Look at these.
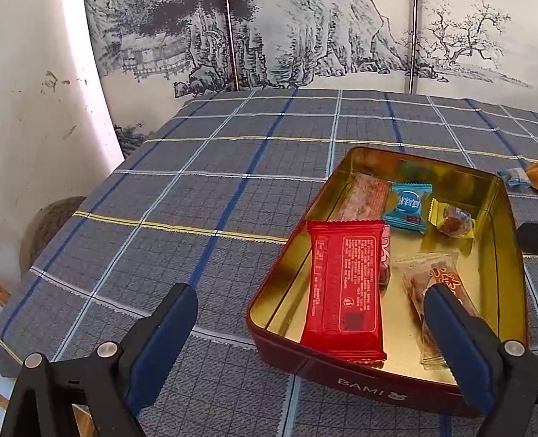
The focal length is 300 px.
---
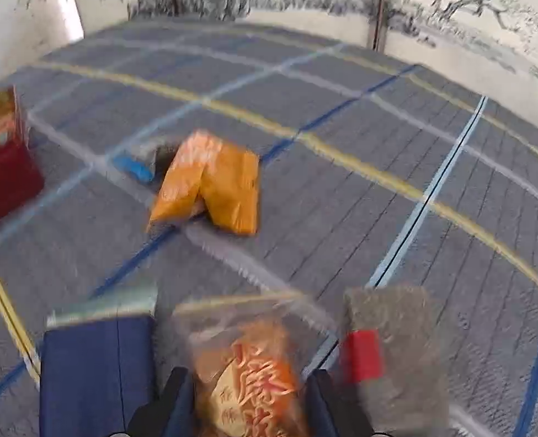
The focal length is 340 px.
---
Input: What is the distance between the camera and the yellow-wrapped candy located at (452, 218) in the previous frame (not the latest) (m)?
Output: 0.247
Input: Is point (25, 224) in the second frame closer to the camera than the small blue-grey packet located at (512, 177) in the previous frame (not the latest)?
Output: yes
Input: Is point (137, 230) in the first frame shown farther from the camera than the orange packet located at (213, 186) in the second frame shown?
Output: yes
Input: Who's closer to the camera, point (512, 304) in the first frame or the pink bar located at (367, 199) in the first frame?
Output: point (512, 304) in the first frame
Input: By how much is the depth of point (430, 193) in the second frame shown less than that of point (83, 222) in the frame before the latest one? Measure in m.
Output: 0.141
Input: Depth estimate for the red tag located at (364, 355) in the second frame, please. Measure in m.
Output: 0.109
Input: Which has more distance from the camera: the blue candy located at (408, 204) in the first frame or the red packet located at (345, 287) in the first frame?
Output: blue candy
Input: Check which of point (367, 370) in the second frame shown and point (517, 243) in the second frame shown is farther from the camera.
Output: point (517, 243) in the second frame shown
